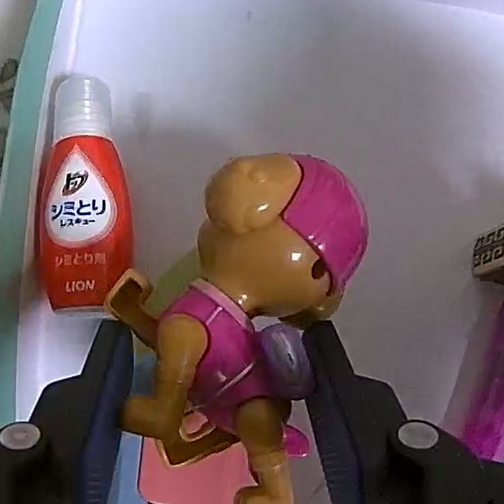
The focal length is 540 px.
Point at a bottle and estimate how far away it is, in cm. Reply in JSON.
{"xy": [84, 203], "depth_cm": 15.0}
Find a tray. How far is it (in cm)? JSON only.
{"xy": [467, 88], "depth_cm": 19.5}
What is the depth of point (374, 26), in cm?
19.9
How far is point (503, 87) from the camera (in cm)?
19.7
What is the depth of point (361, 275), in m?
0.169
